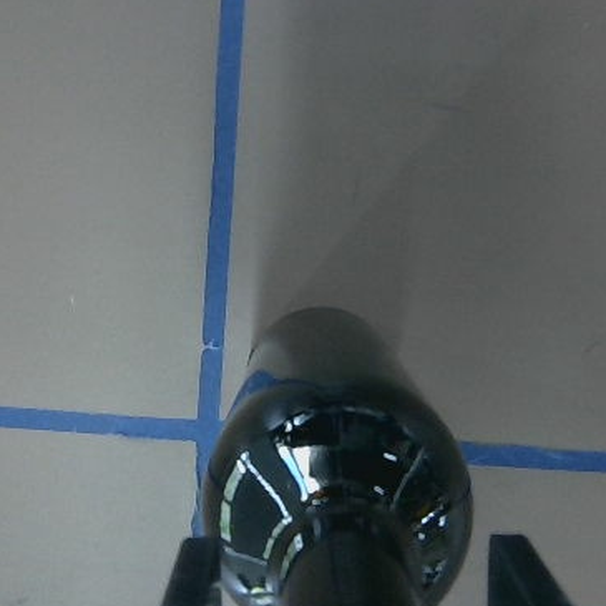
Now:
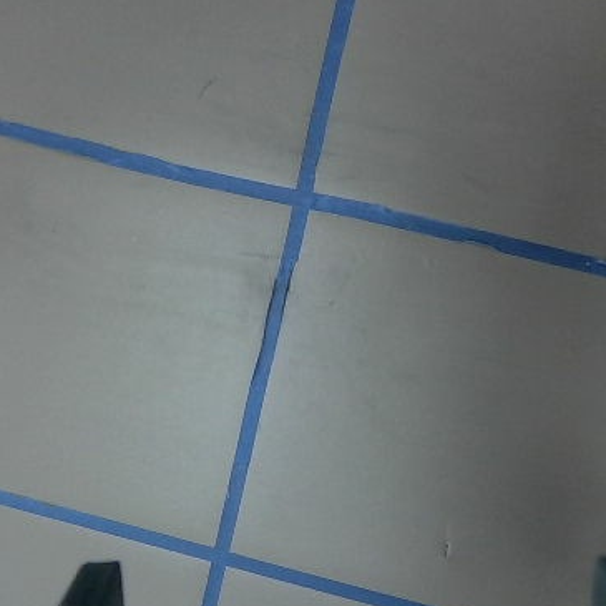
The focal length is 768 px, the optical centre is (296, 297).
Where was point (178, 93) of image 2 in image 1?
[554, 364]
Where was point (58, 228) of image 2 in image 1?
hidden
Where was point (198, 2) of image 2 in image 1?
[570, 248]
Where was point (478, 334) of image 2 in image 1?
out of view
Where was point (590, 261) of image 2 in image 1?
out of view
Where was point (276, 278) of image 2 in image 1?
out of view
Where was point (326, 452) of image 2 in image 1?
out of view
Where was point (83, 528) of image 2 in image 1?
out of view
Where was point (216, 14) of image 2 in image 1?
[594, 259]
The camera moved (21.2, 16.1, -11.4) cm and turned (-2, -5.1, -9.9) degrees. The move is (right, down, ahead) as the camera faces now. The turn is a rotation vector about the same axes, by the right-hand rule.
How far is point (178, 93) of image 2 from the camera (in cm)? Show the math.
In image 1: (554, 364)
Lens distortion: small
Without the rotation = (554, 364) rotated by (2, 5.1, 9.9) degrees = (617, 390)
Parallax in x = 617 - 178 = 439 px
Pixels from centre = 617 - 296 = 321 px
Depth = (focal length * move right - pixels from centre * move ahead) / parallax = (768 * 21.2 - 321 * (-11.4)) / 439 = (16281.6 - (-3659.4)) / 439 = 19941 / 439 = 45.4 cm
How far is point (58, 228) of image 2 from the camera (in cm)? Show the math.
In image 1: hidden, so can't triangulate
Depth: about 47.5 cm
